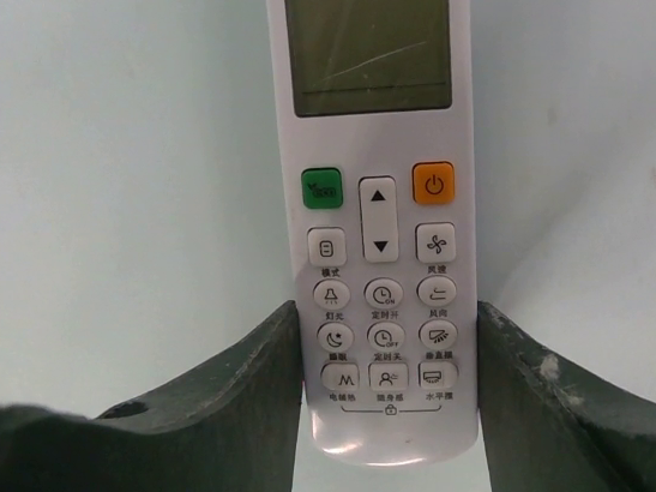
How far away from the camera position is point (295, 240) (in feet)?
0.41

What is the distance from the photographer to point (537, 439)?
0.246 ft

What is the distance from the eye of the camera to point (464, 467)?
0.530ft

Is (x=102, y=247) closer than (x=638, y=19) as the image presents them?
No

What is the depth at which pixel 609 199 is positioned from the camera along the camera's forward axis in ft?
0.45

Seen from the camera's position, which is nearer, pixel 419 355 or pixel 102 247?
pixel 419 355

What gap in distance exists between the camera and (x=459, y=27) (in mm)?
111

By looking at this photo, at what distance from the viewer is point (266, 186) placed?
0.15 meters

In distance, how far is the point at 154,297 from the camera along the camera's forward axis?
16.0cm

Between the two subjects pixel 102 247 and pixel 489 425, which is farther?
pixel 102 247

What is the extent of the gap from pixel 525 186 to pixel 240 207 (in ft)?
0.27

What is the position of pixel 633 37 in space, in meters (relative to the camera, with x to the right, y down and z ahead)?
(0.081, -0.056, 0.128)

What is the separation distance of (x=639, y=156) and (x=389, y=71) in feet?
0.25

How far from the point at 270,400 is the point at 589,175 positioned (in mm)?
105

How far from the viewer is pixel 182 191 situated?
0.15m

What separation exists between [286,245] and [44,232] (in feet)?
0.23

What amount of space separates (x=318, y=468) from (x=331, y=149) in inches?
4.16

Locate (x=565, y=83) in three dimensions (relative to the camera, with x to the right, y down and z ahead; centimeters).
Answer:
(6.4, -4.4, 13.3)

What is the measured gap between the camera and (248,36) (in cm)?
14.0

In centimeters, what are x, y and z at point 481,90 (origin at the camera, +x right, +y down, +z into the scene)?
(4.2, -4.2, 13.6)

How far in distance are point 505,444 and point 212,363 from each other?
59 mm

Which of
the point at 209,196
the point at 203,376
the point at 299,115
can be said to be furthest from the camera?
the point at 209,196

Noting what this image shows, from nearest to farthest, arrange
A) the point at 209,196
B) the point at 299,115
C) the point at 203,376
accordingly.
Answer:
1. the point at 203,376
2. the point at 299,115
3. the point at 209,196
